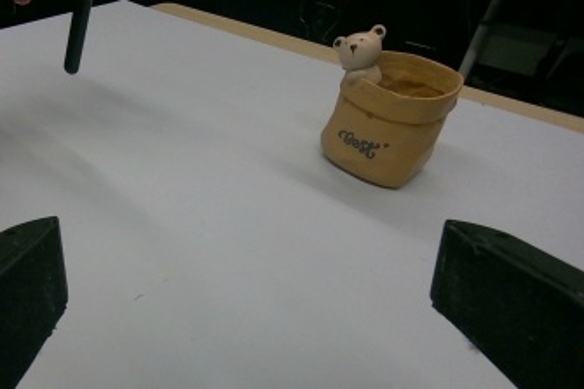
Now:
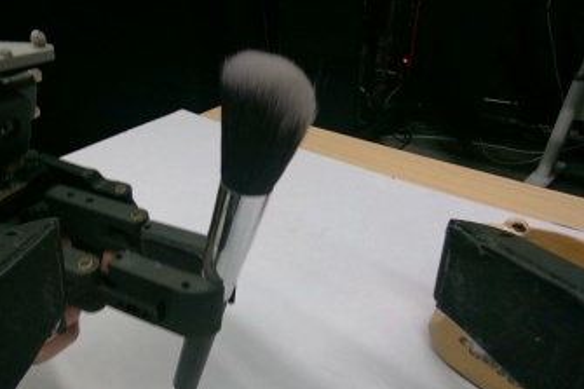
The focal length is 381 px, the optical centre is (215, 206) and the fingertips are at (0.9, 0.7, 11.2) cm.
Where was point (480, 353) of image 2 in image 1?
[352, 141]
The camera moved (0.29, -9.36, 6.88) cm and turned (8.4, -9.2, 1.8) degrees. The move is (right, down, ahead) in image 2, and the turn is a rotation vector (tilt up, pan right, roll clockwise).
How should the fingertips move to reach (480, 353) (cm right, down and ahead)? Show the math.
Same point in image 1: (352, 141)
Lens distortion: small
Without the rotation = (352, 141) rotated by (-8.4, 9.2, -1.8) degrees = (422, 189)
Shift in y = 189 - 353 = -164 px
Pixels from centre = 189 - 206 = -17 px
Depth = (focal length * move down - pixels from centre * move ahead) / shift = (381 * (-9.36) - (-17) * 6.88) / (-164) = (-3566.16 - (-116.96)) / (-164) = -3449.2 / (-164) = 21.0 cm
Right of the camera ≈ 14.8 cm
Down from the camera ≈ 8.2 cm
Offset = (right, down, depth) - fingertips = (14.8, 8.2, 21.0) - (0.9, 0.7, 11.2) = (13.9, 7.5, 9.8) cm
If I closed now, would that point be between the fingertips? no
